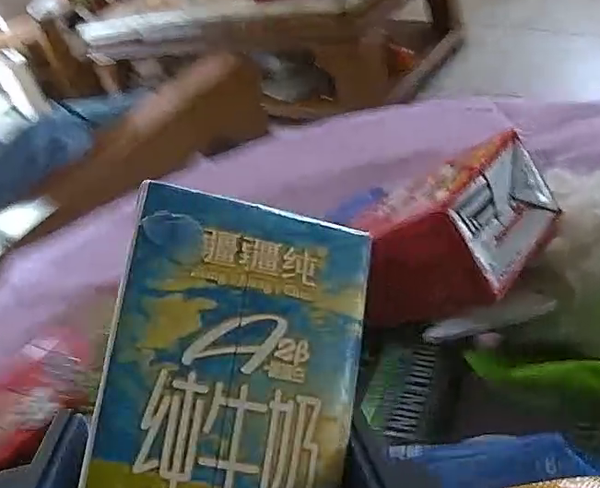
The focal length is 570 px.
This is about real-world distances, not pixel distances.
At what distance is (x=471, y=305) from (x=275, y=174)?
19.0 centimetres

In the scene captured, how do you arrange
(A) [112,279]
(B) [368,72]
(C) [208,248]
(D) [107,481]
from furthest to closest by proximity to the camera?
(B) [368,72] > (A) [112,279] > (C) [208,248] > (D) [107,481]

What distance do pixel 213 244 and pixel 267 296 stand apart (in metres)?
0.015

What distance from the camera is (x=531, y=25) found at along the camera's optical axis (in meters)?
2.148

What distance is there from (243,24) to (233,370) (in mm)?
1803

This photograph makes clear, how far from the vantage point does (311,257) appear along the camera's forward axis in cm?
11.6

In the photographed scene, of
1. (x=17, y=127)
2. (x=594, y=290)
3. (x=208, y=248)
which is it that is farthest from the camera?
(x=17, y=127)

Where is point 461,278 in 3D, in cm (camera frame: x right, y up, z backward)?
(5.5, -1.1, -18.7)

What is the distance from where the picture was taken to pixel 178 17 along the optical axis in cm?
195.0

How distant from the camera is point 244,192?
1.138 ft

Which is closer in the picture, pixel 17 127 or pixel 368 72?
pixel 17 127

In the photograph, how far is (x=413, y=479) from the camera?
0.093 metres

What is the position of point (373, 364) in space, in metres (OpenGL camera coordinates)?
(0.028, -0.045, -0.211)

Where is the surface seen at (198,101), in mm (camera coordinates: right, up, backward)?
(-173, 252, -978)

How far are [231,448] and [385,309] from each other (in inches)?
4.86

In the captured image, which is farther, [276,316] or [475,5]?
[475,5]

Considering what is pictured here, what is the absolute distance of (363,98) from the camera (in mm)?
1753

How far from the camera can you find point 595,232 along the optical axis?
0.181 metres

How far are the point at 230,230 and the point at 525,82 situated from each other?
195.2 cm

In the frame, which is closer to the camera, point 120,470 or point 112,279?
point 120,470

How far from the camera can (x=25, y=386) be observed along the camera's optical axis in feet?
0.720

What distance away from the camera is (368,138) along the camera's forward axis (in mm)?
354

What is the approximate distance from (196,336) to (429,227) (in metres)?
0.104
